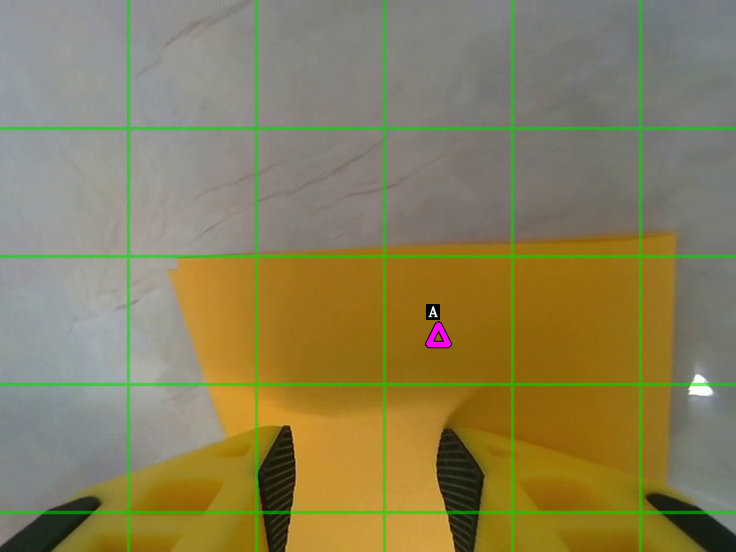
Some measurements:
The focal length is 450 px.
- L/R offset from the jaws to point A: Right: 0.5 in.
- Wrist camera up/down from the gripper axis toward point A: Up.
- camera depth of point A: 3.2 in.
